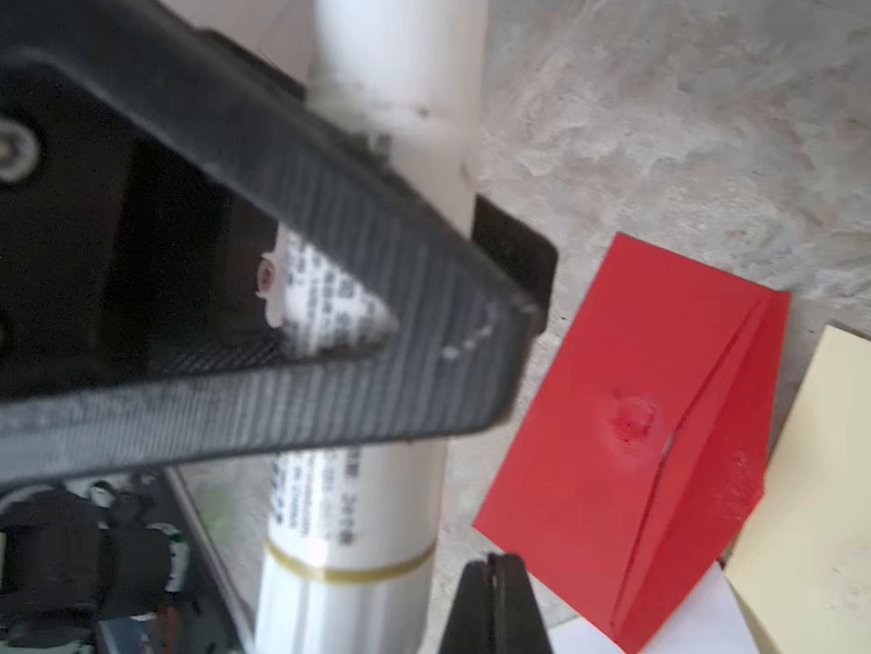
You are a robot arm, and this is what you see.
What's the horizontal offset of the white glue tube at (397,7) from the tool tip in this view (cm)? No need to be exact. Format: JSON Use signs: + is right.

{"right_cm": -1}

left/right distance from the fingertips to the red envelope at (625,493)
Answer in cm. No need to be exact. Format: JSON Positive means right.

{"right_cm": 9}

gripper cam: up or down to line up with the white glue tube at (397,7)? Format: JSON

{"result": "up"}

